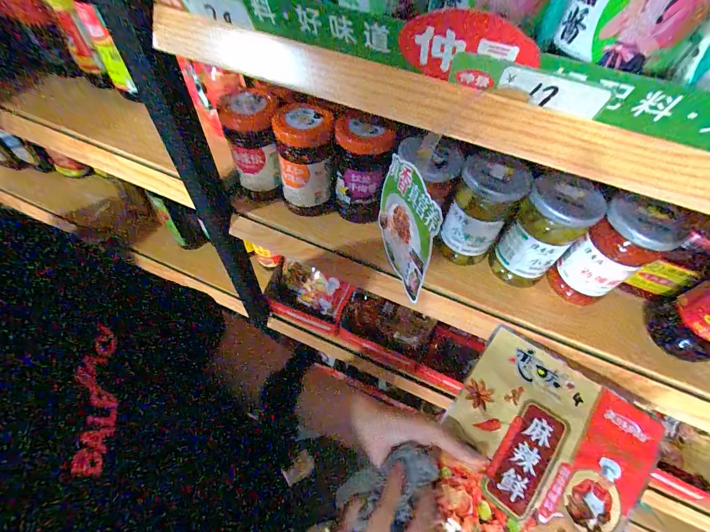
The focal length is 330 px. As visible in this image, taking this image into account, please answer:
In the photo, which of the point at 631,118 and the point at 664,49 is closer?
the point at 664,49

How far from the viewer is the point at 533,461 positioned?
29.7 cm

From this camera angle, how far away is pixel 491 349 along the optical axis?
35.8cm

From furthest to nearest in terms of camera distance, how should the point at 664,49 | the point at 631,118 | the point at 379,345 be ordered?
the point at 379,345
the point at 631,118
the point at 664,49

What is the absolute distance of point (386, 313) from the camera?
592 mm

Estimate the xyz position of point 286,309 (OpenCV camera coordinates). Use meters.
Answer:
(-0.132, 0.085, 0.639)

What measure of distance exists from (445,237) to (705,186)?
0.704ft

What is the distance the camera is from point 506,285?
1.271ft

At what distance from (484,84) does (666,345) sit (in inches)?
14.07

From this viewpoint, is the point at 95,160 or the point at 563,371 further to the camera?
the point at 95,160

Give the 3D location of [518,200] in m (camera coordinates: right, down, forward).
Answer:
(0.160, -0.064, 0.322)

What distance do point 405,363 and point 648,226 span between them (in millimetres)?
412

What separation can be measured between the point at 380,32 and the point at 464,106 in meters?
0.066

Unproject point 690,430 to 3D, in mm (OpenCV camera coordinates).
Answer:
(545, 268, 535)

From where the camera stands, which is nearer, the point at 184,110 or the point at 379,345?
the point at 184,110

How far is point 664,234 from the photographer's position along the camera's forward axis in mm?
293

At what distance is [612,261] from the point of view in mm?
319

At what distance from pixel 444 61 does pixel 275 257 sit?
0.542m

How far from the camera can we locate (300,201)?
415 mm

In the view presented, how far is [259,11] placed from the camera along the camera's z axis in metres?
0.212

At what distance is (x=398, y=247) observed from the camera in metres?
0.240

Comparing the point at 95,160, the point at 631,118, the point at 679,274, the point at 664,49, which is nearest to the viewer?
the point at 664,49

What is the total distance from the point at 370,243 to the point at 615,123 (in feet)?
0.836
